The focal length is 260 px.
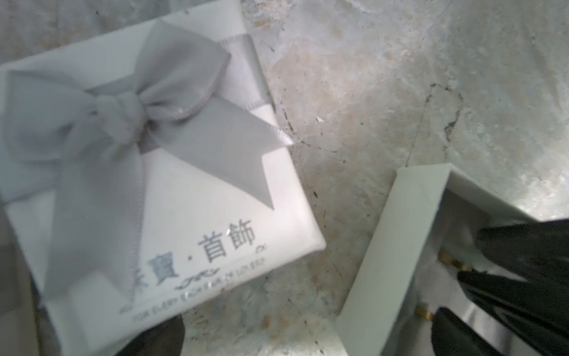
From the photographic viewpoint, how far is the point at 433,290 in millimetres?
117

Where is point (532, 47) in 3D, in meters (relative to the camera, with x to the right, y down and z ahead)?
(0.131, -0.064, 0.122)

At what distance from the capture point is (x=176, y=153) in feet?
0.230

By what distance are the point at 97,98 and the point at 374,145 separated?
10.0 cm

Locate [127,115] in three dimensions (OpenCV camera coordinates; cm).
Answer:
(-3.9, -1.5, 6.9)

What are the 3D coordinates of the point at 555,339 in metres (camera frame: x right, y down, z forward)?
(0.074, 0.041, 0.064)

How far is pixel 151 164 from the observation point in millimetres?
70

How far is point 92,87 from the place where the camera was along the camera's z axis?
2.70 inches

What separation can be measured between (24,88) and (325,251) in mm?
106

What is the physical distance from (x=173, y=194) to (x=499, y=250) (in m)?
0.117

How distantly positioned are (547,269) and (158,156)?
129 mm

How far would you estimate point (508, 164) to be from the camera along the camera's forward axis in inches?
4.76

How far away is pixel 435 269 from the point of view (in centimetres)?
11.7

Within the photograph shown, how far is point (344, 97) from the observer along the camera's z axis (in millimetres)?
114

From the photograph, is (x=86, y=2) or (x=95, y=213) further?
(x=86, y=2)

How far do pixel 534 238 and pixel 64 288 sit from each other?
0.457 feet

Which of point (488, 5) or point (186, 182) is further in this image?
point (488, 5)

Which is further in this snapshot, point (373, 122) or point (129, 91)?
point (373, 122)

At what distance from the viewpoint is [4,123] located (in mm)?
67

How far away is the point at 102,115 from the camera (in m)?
0.068
